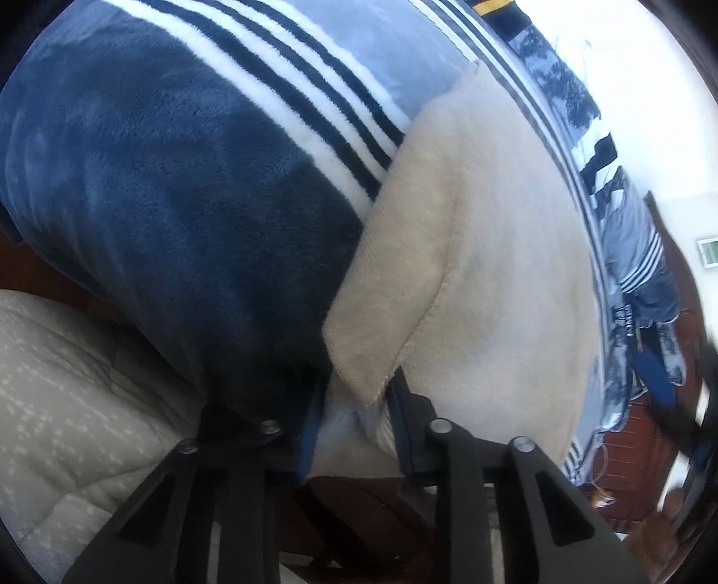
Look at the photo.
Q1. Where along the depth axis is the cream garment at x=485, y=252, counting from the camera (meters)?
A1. It's about 0.121 meters away.

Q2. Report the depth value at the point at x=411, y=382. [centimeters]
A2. About 10.4 centimeters.

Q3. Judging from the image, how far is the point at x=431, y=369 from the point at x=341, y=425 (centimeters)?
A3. That's roughly 4.3 centimeters.

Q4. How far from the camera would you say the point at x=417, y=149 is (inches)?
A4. 4.1 inches.

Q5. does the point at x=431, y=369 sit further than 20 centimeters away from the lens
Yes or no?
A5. No

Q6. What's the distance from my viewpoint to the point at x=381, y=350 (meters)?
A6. Somewhere near 0.091 meters.

